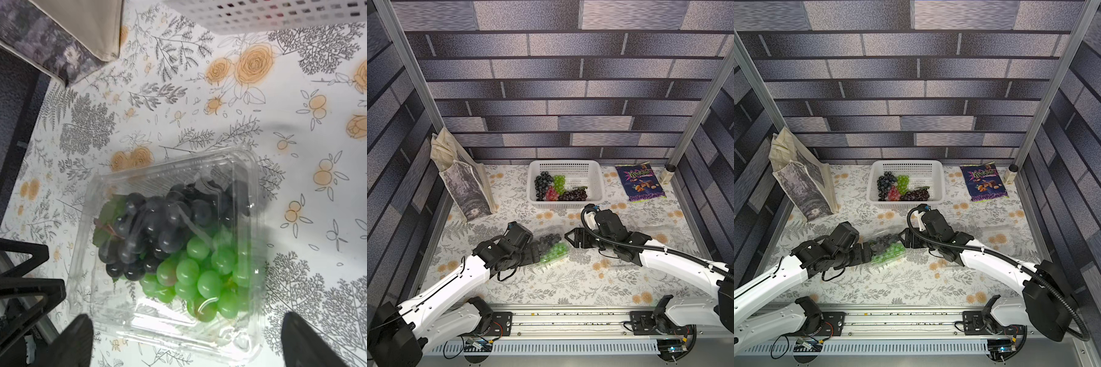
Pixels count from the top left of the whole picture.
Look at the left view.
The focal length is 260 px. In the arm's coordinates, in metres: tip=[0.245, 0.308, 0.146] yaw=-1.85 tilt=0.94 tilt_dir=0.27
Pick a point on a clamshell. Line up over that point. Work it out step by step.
Clamshell: at (151, 331)
Going straight down, the gripper lands at: (286, 295)
Gap right in the picture ≈ -0.135 m
Gap up in the picture ≈ -0.039 m
Picture right, in the arm's axes = (cos(yaw), sin(yaw)) = (cos(-1.85), sin(-1.85)) = (-0.276, -0.961)
Picture up, in the arm's axes = (-sin(yaw), cos(yaw)) = (0.961, -0.276)
Move = gap right × picture right + gap up × picture up = -0.135 × (-0.276, -0.961) + (-0.039) × (0.961, -0.276) = (0.000, 0.140) m
Goal = tip + move = (0.245, 0.308) + (0.000, 0.140) = (0.245, 0.448) m
Length of the move = √(0.000² + 0.140²) = 0.140 m
Lined up before the move (within 0.02 m)? 0.140 ≥ 0.02, so no
